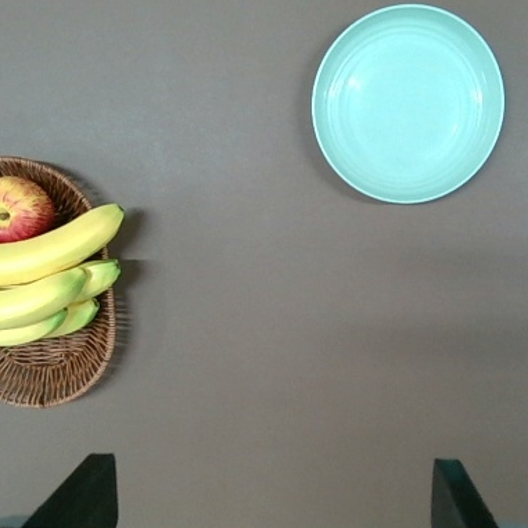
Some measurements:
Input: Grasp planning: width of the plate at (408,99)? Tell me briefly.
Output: Just about 19.8 cm.
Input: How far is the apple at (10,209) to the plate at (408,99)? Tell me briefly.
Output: Approximately 42.4 cm.
